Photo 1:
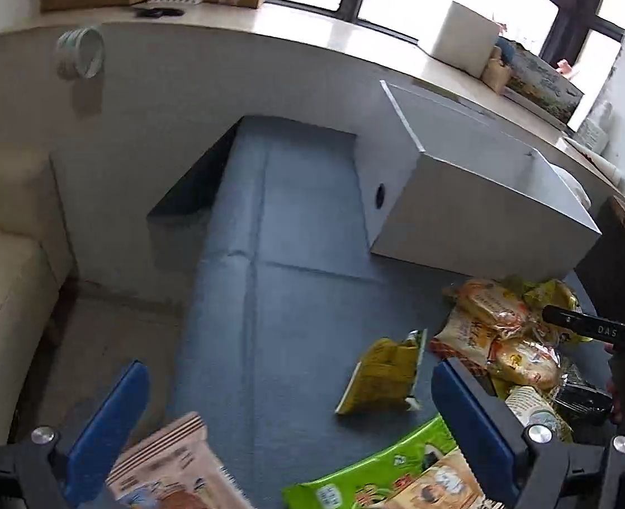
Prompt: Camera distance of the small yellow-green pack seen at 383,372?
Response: 21.9 centimetres.

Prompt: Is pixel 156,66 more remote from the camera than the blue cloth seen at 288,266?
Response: Yes.

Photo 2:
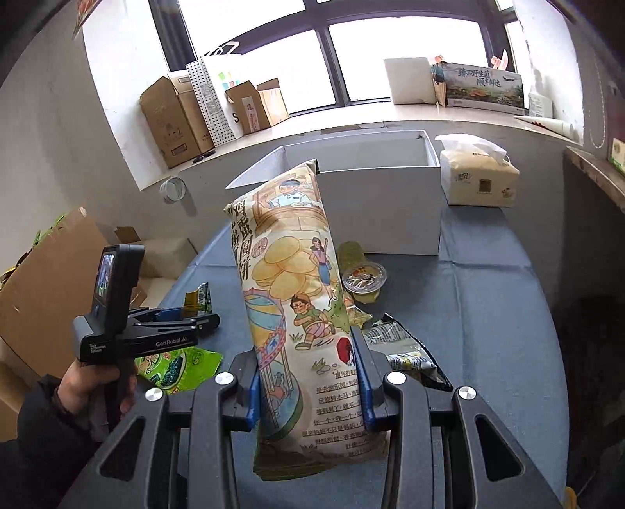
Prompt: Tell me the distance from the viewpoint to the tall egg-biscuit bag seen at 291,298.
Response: 9.4 centimetres.

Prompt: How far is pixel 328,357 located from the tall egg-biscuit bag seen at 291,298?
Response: 2.7 centimetres.

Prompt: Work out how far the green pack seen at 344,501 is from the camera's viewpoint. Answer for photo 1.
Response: 16.3 centimetres.

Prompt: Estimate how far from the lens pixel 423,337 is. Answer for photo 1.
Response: 23.0 centimetres.

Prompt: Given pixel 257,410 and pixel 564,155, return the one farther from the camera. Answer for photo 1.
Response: Pixel 564,155.

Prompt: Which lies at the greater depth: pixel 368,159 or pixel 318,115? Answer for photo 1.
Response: Pixel 318,115.

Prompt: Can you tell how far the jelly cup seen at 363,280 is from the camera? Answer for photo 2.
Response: 24.7 centimetres.

